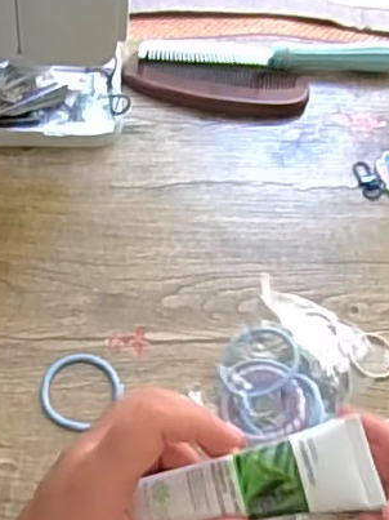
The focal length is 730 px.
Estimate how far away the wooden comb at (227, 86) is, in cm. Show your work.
Opposite edges: (122, 78), (308, 101)
Real size ~ 15.1 cm
Size in the image = sqrt((308 - 122)**2 + (101 - 78)**2) = 187 px
Distance from the camera = focal length * real size / size in the image = 730 * 15.1 / 187 = 58.9 cm
